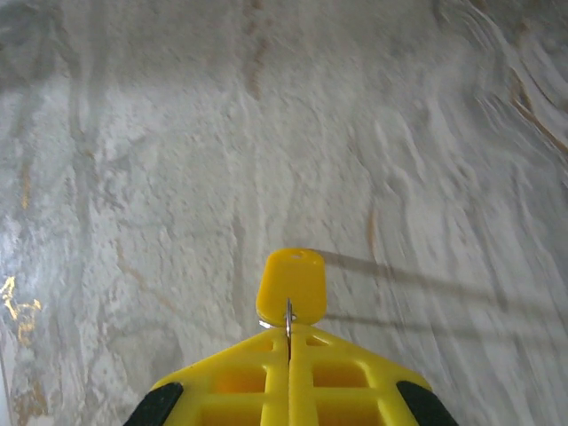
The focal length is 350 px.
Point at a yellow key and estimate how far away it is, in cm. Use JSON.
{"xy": [291, 284], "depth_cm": 12.1}
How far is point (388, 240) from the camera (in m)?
0.137
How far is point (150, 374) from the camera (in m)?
0.146
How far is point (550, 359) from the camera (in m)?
0.115
